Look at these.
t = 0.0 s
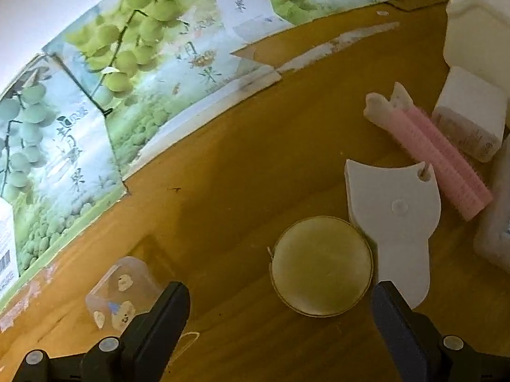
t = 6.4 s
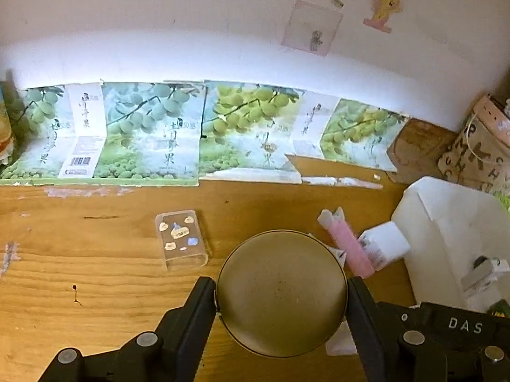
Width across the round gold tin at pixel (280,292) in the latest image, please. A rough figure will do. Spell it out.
Five centimetres

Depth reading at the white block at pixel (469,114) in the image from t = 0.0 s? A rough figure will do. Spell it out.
Fifteen centimetres

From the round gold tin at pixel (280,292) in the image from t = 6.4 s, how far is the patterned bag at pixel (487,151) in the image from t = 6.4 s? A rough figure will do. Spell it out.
Fifty-six centimetres

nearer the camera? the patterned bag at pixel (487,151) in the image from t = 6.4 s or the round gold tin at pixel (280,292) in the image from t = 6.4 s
The round gold tin

